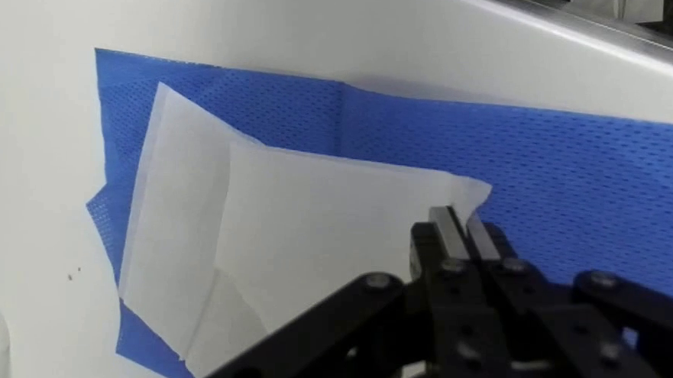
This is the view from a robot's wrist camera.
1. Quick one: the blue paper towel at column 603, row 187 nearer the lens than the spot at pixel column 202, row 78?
Yep.
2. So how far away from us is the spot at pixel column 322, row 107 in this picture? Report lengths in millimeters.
278 mm.
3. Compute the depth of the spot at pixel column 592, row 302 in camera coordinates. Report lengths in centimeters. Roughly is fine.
11 cm.
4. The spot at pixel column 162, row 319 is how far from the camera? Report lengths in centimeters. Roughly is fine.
39 cm.
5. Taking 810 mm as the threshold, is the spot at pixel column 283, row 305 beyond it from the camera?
Nope.
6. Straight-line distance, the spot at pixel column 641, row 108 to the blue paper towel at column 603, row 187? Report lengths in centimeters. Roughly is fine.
4 cm.
